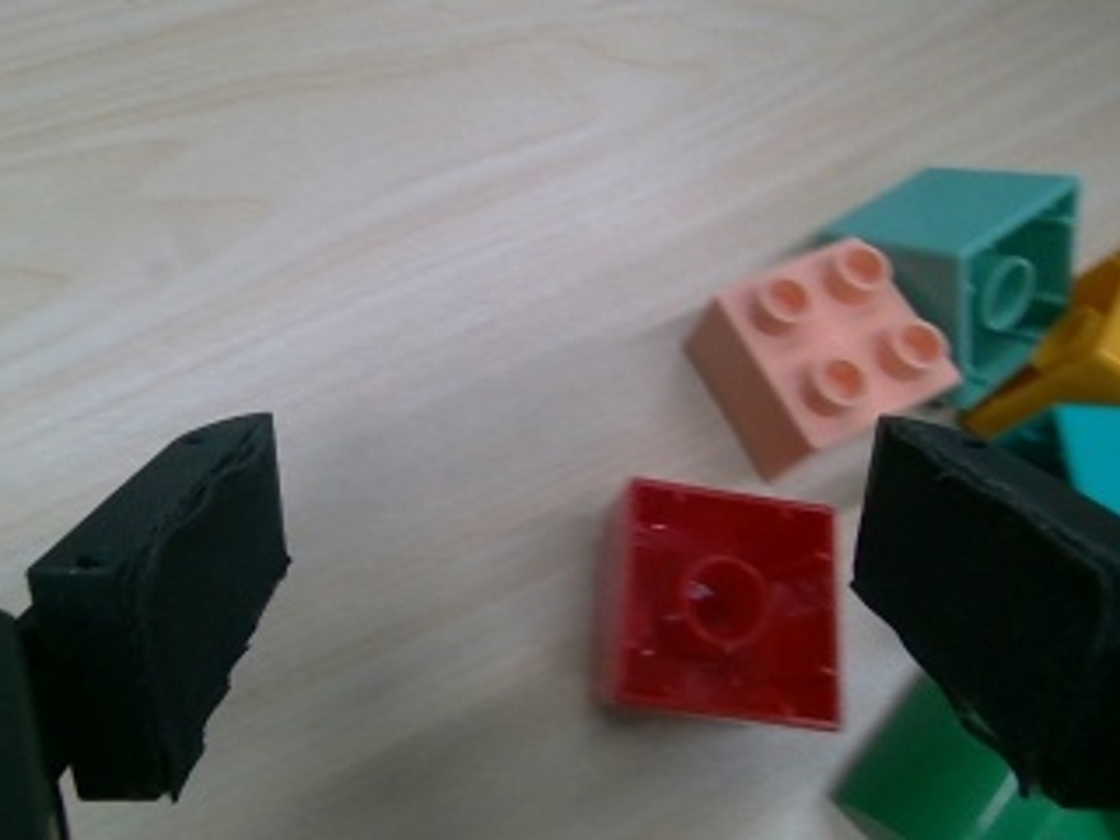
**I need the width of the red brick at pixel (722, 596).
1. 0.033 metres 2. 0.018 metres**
1

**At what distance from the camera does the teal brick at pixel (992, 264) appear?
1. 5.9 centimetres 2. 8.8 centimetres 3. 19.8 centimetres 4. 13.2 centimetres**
4

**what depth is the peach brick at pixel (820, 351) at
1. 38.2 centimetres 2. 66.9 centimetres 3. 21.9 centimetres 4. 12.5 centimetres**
4

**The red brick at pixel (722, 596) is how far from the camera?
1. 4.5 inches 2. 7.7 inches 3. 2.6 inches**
1

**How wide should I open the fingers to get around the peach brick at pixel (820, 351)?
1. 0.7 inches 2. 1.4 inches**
2

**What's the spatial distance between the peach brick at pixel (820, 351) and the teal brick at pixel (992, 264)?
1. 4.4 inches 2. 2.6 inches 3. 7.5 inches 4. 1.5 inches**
4

